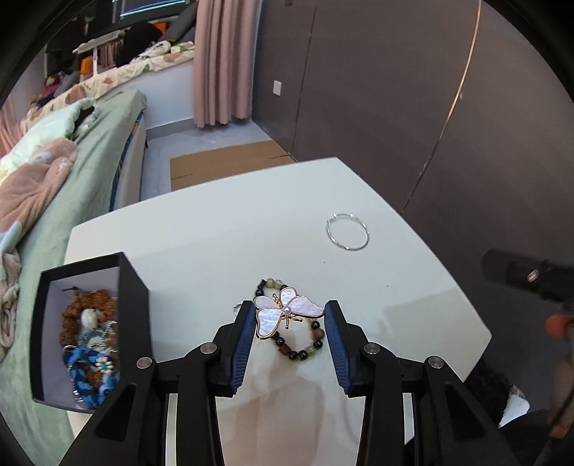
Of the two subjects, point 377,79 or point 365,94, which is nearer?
point 377,79

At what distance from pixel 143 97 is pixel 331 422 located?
168.4cm

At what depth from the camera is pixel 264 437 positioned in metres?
0.11

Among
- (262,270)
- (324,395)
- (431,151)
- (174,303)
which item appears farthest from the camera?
(431,151)

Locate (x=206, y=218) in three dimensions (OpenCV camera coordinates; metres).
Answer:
(-0.093, -0.035, 0.236)

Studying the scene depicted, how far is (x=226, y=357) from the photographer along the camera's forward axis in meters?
0.07

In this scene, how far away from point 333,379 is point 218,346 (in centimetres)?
11.3

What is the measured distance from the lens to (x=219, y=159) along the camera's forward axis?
3.670 feet

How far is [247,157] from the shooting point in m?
1.15

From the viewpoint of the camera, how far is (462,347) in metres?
0.16

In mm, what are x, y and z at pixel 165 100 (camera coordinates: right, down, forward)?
(-863, -1038, 1103)

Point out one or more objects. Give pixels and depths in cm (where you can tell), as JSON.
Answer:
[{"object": "pearly butterfly brooch", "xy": [283, 314], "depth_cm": 12.4}, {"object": "thin silver bangle", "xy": [347, 236]}, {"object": "open black box", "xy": [83, 333]}, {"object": "white table", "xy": [215, 244], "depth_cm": 21.5}, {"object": "dark wall", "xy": [395, 90], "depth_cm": 47.9}]

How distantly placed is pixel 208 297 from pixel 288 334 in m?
0.07

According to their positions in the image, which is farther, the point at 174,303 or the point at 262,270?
the point at 262,270

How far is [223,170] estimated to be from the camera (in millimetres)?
1050

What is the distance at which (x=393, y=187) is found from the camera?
0.64m

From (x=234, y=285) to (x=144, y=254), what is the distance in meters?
0.10

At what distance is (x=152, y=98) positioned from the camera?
3.377ft
